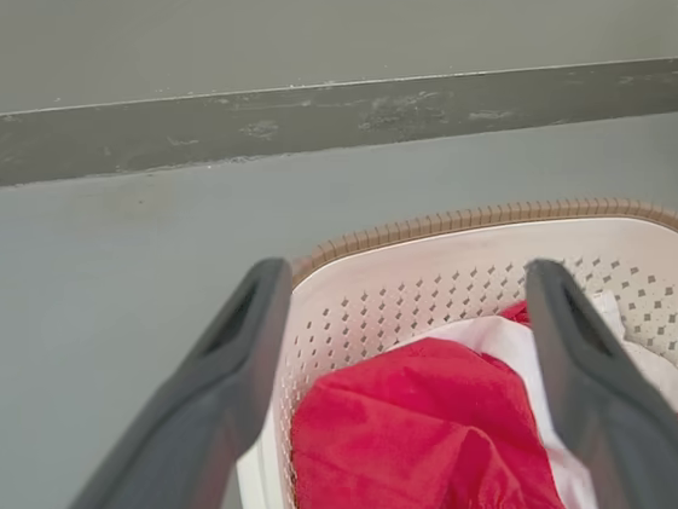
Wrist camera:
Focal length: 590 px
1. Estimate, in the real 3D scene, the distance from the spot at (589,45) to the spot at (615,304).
28.8 cm
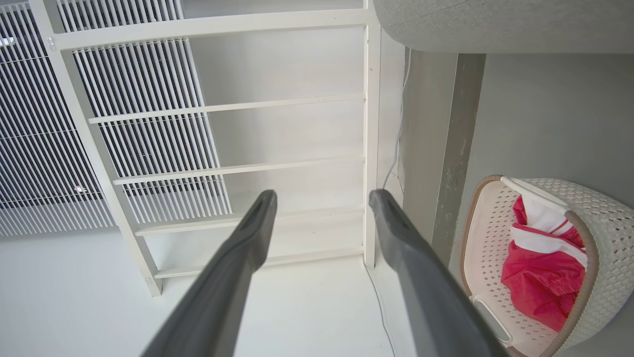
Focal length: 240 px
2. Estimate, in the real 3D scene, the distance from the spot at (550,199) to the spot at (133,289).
127.4 cm
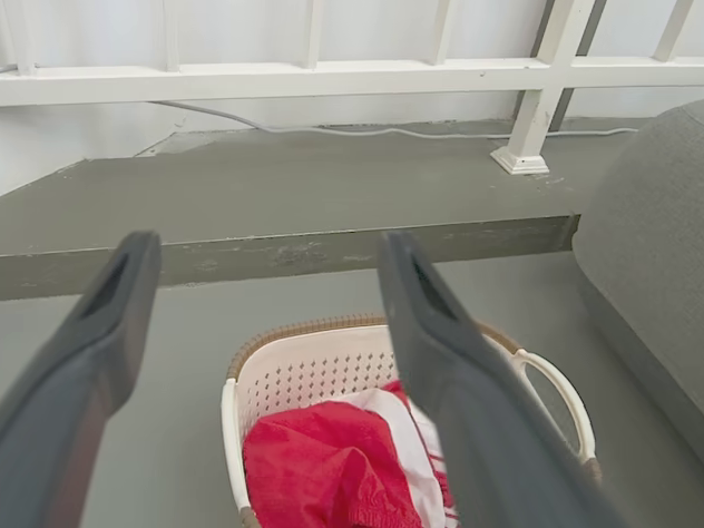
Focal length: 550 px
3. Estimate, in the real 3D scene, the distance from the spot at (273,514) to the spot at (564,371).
41.7 cm
